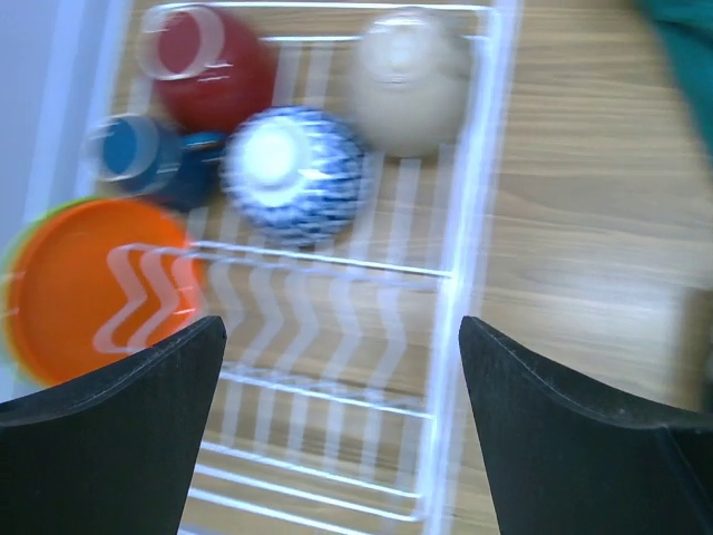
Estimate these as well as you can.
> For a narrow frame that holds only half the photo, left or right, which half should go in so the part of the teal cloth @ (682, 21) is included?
right
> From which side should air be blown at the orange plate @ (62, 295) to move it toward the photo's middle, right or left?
left
